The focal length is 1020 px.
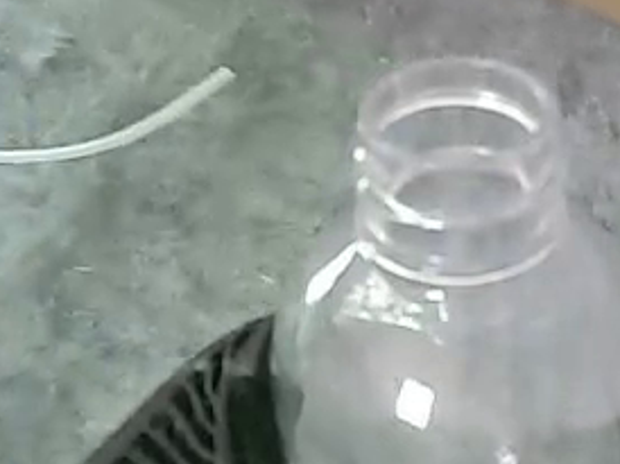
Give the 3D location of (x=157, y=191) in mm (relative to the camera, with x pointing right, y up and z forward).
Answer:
(-38, 10, 267)

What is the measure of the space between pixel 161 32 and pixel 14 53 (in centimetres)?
3.7

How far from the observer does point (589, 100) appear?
257 millimetres

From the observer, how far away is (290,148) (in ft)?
0.87

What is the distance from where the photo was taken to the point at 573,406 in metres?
0.12

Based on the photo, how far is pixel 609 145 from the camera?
0.835 feet

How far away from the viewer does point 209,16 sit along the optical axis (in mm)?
272

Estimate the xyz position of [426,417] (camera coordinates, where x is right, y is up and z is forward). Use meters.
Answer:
(0.014, -0.022, 0.123)

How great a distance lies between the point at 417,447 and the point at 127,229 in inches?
6.14

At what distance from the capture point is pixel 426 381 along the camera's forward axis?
0.12 meters

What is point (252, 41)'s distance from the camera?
0.27 meters

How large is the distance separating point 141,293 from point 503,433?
156mm

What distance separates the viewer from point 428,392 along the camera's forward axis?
123 mm

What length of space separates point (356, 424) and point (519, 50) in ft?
0.53

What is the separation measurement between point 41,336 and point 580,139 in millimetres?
143

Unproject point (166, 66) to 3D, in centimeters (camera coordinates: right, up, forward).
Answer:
(-3.7, 4.3, 27.1)

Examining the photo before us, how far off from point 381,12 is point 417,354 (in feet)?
0.53

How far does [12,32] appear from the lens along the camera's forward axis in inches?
10.92
